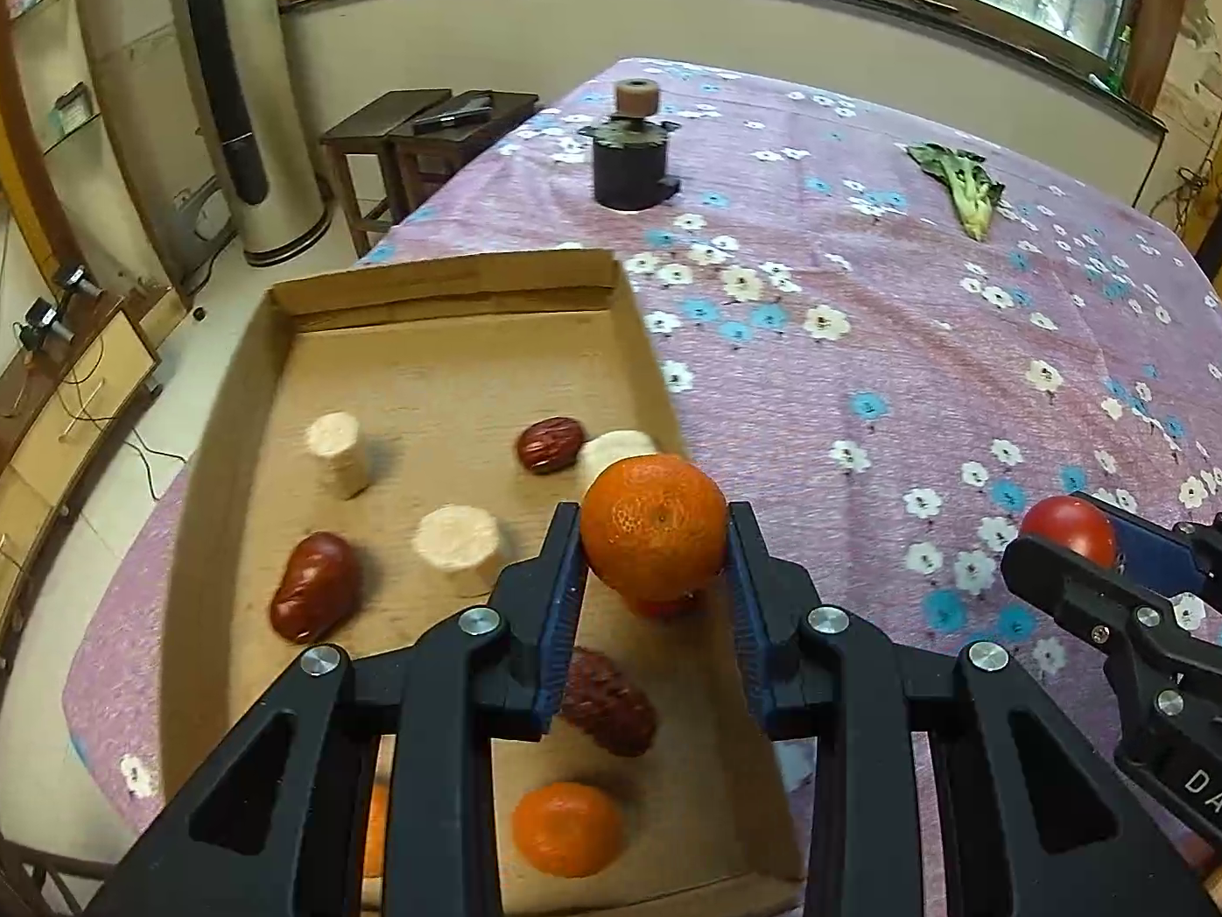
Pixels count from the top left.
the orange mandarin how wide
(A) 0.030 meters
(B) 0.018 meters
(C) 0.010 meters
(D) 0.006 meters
A
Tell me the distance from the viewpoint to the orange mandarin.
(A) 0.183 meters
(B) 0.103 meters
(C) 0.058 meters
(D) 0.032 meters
B
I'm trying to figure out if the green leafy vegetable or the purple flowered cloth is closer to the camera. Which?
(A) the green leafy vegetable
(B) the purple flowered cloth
B
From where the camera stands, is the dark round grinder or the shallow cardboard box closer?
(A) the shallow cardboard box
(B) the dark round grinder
A
